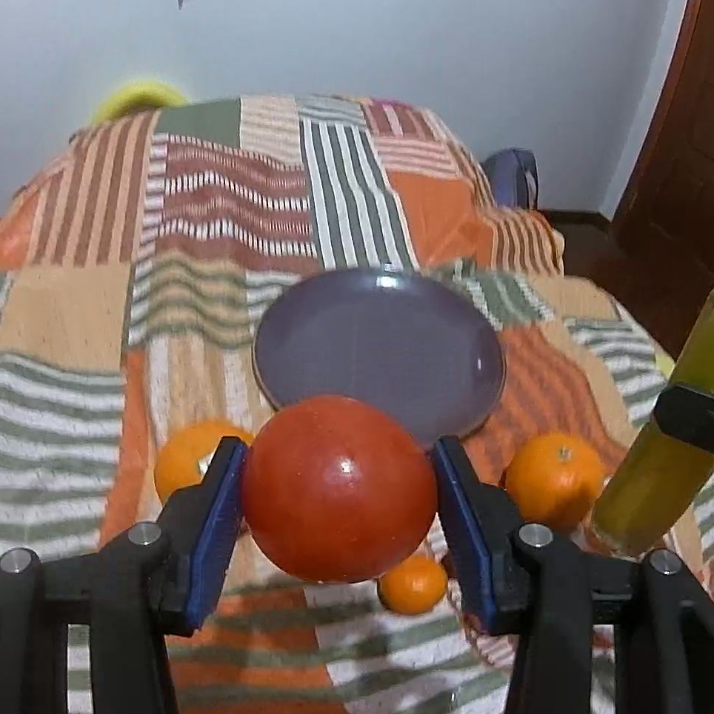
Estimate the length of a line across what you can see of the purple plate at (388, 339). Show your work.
Real size ~ 19.3 cm
Opposite edges: (261, 318), (503, 380)
Size in the image = sqrt((503 - 261)**2 + (380 - 318)**2) = 250 px
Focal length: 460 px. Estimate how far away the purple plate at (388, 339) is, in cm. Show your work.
Depth = focal length * real size / size in the image = 460 * 19.3 / 250 = 35.5 cm
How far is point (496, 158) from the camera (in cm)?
145.2
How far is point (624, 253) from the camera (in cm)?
196.3
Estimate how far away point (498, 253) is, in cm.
52.5
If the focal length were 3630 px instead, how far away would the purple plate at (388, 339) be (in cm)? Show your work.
Depth = focal length * real size / size in the image = 3630 * 19.3 / 250 = 280.2 cm
